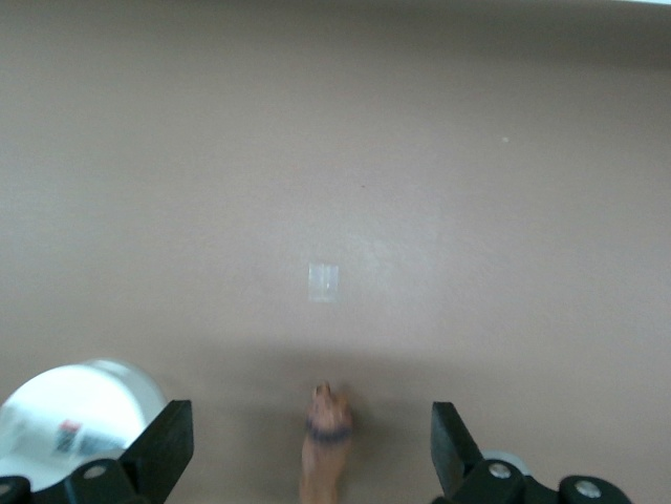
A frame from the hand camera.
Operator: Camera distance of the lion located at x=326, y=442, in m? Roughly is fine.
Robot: 0.28 meters
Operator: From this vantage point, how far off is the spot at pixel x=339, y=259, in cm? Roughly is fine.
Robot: 34 centimeters
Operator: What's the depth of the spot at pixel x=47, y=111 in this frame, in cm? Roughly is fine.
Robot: 36 centimeters
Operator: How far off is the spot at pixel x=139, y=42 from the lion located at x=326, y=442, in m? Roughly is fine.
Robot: 0.37 meters
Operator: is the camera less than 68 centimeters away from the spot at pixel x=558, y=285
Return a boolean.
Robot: true
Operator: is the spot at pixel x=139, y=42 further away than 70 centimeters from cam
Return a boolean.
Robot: false
